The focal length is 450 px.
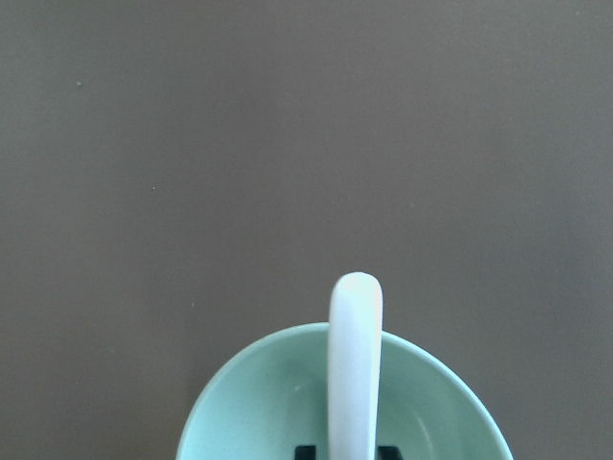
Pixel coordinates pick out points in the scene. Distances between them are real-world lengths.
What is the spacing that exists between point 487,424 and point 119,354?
0.662ft

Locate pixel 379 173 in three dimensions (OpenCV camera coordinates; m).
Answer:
(0.039, -0.030, 0.238)

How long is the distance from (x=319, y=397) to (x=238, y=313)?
6.3 cm

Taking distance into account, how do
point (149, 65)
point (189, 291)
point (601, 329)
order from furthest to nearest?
point (149, 65), point (189, 291), point (601, 329)

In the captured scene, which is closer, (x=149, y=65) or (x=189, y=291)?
(x=189, y=291)

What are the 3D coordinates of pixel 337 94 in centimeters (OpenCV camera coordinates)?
(1.8, -7.6, 25.0)

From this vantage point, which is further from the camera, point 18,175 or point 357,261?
point 18,175

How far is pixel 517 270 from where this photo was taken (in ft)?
0.705

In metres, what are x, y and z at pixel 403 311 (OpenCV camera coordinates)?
(0.049, 0.041, 0.226)

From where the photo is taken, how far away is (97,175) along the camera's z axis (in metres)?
0.284

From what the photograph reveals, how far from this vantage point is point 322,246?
0.789 ft

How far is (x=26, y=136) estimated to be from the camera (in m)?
0.303

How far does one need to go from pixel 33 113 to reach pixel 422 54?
258mm

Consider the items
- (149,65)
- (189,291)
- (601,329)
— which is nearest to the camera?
(601,329)

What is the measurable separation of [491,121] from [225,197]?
0.150 metres

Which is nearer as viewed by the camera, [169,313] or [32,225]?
[169,313]

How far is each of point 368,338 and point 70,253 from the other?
0.693 ft

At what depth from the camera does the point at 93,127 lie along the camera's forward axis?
0.290 metres

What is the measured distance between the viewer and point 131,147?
28.0 centimetres

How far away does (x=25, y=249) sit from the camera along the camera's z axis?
0.953ft

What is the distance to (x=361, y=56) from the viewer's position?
24.9cm

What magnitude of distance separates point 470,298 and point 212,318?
0.138 meters

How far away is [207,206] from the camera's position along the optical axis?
0.261 meters
